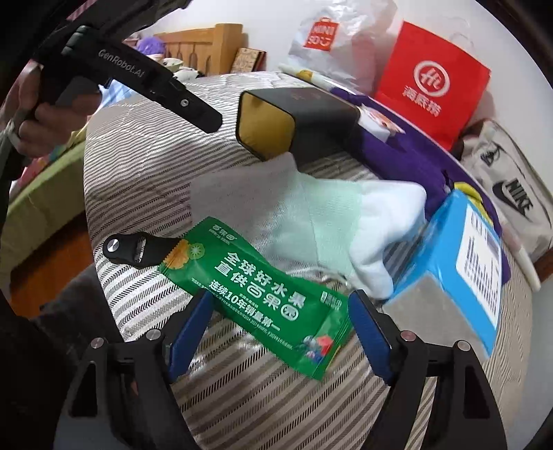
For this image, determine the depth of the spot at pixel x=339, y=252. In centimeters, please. 14.0 cm.
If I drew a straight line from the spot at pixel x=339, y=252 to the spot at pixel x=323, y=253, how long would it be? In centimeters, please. 1.1 cm.
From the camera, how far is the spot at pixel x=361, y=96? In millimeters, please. 345 mm.
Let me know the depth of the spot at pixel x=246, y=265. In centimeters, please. 12.9 cm.
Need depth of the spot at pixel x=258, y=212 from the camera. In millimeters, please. 155 mm.
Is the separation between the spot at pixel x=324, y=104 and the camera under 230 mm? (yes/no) Yes.
